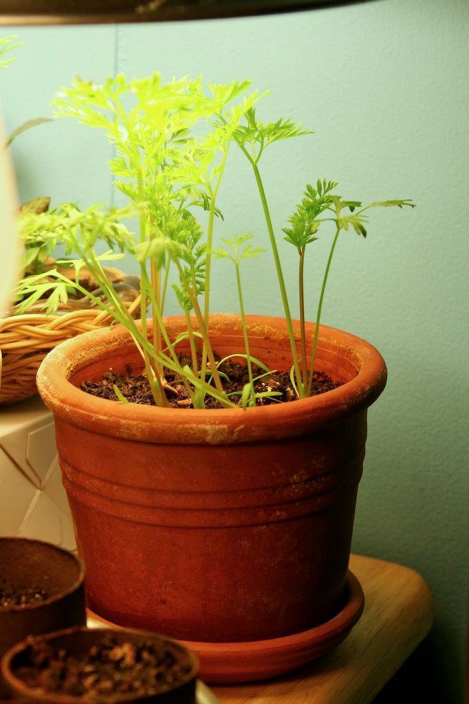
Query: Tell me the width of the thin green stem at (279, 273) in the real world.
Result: About 0.1 inches
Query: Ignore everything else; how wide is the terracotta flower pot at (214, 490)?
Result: About 8.0 inches
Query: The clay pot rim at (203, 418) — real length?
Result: About 7.5 inches
